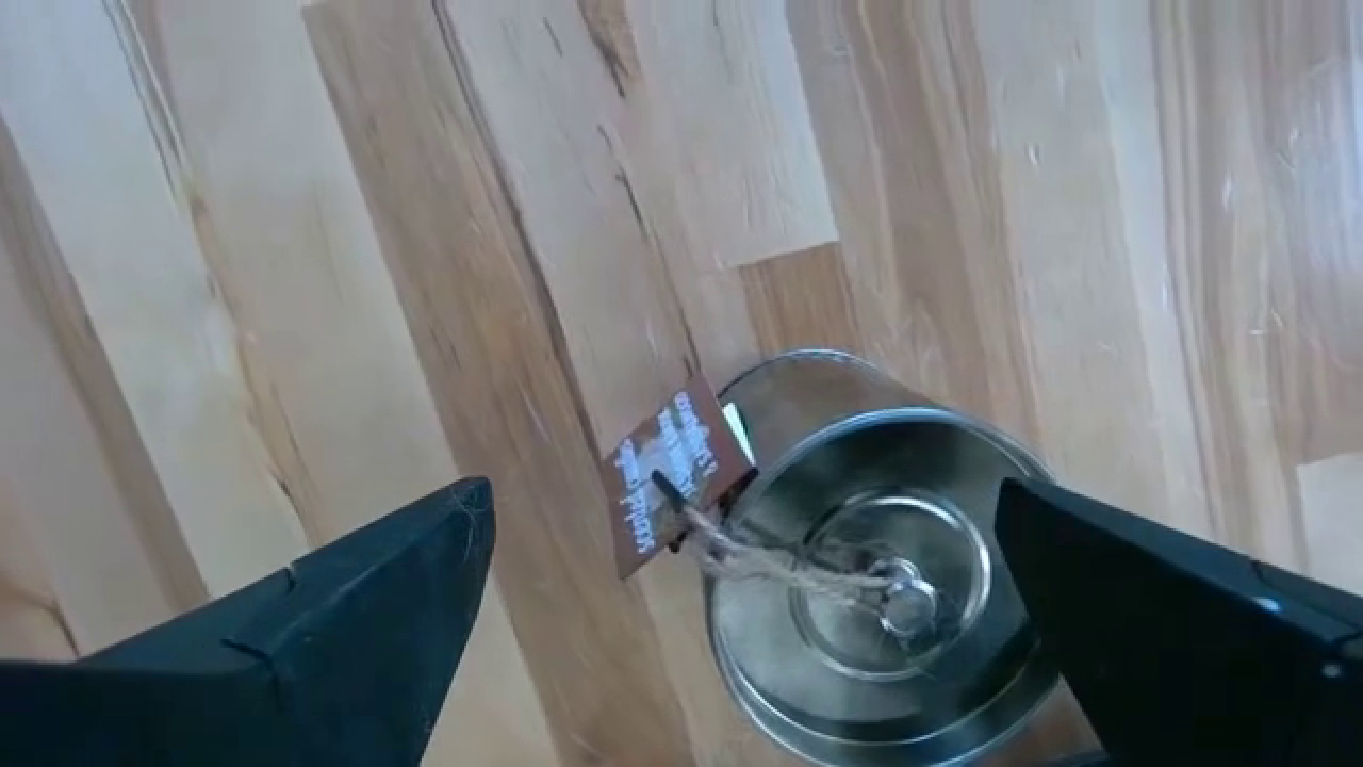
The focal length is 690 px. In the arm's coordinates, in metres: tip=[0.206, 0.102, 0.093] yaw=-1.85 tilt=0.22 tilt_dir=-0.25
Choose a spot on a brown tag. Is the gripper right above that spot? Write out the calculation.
Brown tag: pixel (684, 446)
Spot straight below the gripper: (753, 472)
Error right in the image ≈ -0.013 m
Error up in the image ≈ -0.001 m
Image right, in the arm's axes = (cos(yaw), sin(yaw)) = (cos(-1.85), sin(-1.85)) = (-0.276, -0.961)
Image up, in the arm's axes = (-sin(yaw), cos(yaw)) = (0.961, -0.276)
Move = error right × image right + error up × image up = -0.013 × (-0.276, -0.961) + (-0.001) × (0.961, -0.276) = (0.003, 0.013) m
Target = tip + move = (0.206, 0.102) + (0.003, 0.013) = (0.209, 0.115) m
Length of the move = √(0.003² + 0.013²) = 0.013 m
Lined up (within 0.02 m)? 0.013 < 0.02, so yes
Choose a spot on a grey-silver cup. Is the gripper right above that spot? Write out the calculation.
Grey-silver cup: pixel (901, 689)
Spot straight below the gripper: (753, 472)
Error right in the image ≈ 0.030 m
Error up in the image ≈ -0.046 m
Image right, in the arm's axes = (cos(yaw), sin(yaw)) = (cos(-1.85), sin(-1.85)) = (-0.276, -0.961)
Image up, in the arm's axes = (-sin(yaw), cos(yaw)) = (0.961, -0.276)
Move = error right × image right + error up × image up = 0.030 × (-0.276, -0.961) + (-0.046) × (0.961, -0.276) = (-0.052, -0.016) m
Target = tip + move = (0.206, 0.102) + (-0.052, -0.016) = (0.154, 0.086) m
Length of the move = √((-0.052)² + (-0.016)²) = 0.054 m
Lined up (within 0.02 m)? 0.054 ≥ 0.02, so no
